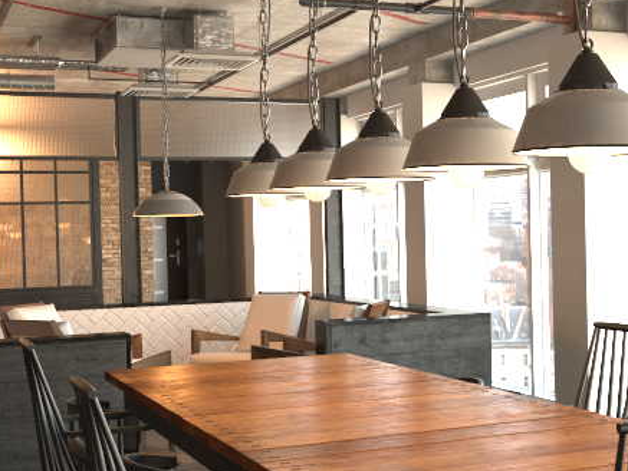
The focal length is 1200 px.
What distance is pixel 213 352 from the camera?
10.0 meters

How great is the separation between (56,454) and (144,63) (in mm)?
6463

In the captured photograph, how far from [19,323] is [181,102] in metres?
4.28

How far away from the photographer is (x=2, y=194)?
12.3 meters

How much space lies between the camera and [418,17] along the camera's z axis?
960 centimetres

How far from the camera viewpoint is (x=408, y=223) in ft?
34.9

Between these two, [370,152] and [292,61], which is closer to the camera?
[370,152]

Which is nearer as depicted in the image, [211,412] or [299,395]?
[211,412]

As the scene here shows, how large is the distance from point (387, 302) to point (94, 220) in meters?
4.73

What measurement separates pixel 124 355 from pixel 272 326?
307 centimetres

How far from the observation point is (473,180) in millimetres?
3266

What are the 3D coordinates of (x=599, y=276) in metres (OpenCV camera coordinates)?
(1.87, 0.27, 7.64)

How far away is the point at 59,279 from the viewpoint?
12.4m

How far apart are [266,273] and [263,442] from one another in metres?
12.2

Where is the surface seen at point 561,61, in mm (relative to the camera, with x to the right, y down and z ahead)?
(1654, -1171, 7868)

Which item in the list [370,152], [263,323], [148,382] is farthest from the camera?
[263,323]

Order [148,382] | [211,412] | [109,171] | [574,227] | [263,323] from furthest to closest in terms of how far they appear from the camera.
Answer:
[109,171]
[263,323]
[574,227]
[148,382]
[211,412]

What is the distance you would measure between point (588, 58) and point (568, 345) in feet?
17.9

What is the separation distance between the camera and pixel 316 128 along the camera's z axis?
4556 mm

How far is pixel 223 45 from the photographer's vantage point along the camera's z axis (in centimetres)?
932

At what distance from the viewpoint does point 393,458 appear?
10.3 ft

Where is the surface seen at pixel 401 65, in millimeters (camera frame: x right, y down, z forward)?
(810, -1536, 10854)

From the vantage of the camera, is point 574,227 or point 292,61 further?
point 292,61
